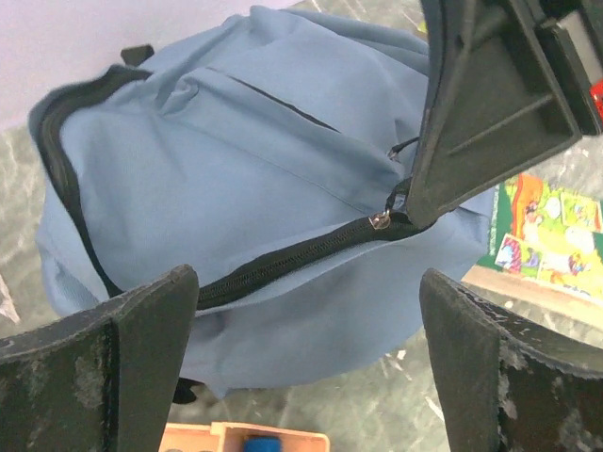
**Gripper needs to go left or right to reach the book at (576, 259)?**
right

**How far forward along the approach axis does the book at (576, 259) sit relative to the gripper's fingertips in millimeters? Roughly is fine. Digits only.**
129

